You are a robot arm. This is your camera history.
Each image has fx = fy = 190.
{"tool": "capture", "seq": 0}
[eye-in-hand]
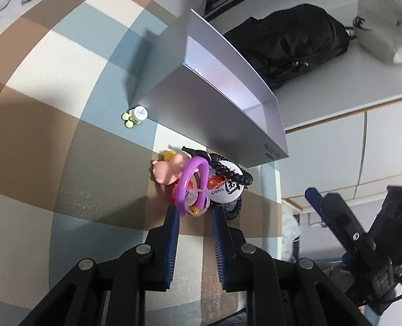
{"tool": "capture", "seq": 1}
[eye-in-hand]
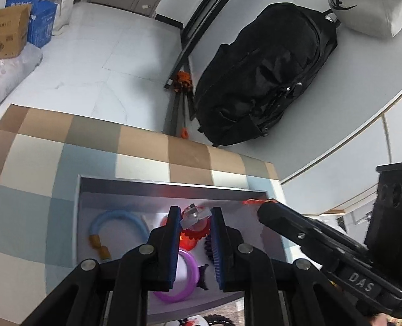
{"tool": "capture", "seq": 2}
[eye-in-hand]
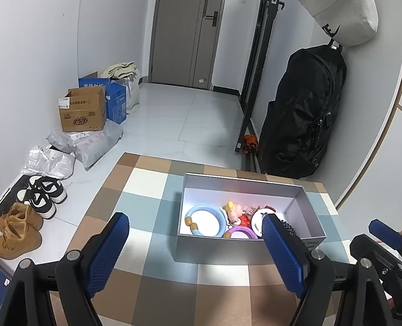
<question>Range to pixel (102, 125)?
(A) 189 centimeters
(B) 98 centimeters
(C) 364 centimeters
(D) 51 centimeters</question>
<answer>(B)</answer>
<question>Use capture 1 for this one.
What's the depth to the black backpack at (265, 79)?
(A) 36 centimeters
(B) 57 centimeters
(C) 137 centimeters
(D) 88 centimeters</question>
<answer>(A)</answer>
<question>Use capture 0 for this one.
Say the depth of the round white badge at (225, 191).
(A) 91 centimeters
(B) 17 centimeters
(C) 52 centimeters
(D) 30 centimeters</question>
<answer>(B)</answer>
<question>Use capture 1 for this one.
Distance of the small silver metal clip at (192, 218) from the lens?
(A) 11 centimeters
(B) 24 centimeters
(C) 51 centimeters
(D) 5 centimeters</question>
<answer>(A)</answer>
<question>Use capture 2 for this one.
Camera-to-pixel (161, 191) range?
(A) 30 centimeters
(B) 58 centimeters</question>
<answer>(A)</answer>
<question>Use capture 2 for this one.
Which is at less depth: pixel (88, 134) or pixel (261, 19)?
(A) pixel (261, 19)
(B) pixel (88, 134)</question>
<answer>(B)</answer>
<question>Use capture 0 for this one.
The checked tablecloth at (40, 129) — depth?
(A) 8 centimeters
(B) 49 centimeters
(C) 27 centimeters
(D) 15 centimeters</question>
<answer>(A)</answer>
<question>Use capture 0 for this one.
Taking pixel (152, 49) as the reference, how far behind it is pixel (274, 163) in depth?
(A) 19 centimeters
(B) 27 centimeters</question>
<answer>(A)</answer>
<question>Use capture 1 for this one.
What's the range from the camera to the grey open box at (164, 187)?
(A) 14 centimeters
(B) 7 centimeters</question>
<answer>(A)</answer>
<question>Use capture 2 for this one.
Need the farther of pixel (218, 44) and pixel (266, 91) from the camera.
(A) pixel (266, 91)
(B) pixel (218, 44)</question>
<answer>(B)</answer>
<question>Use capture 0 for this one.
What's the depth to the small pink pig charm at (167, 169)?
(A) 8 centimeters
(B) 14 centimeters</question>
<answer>(B)</answer>
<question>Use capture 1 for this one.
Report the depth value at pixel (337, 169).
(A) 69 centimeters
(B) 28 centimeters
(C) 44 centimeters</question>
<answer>(C)</answer>
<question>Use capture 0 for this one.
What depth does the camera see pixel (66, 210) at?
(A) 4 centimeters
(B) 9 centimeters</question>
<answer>(B)</answer>
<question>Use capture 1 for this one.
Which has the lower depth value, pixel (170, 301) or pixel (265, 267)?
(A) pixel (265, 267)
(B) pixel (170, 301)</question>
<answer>(A)</answer>
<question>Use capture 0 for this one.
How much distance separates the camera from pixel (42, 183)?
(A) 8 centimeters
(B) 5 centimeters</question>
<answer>(A)</answer>
